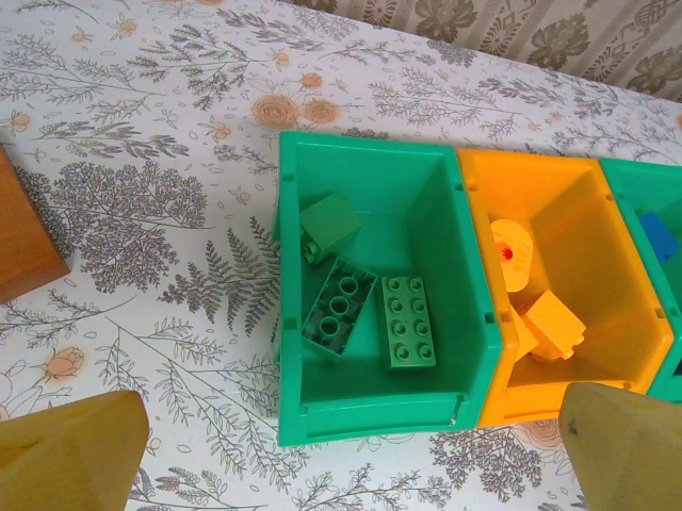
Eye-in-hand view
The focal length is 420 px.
Estimate depth: pixel column 233, row 192. A rough figure will do. Tell me briefly.
Answer:
That's 13 inches.
Estimate how far from the lens pixel column 257, row 198 is. A rough figure will do. Tell me briefly.
Answer:
Its depth is about 13 inches.
Looking at this photo, what's the depth of pixel column 269, row 438? A rough figure will do. Tell me briefly.
Answer:
Estimated at 10 inches.
What distance separates pixel column 473, row 197 from pixel column 233, row 192? A rough figure will do. Tell me briefly.
Answer:
That's roughly 7 inches.
What is the depth value of pixel column 141, row 363? A rough figure will do. Tell me briefly.
Answer:
Its depth is about 10 inches.
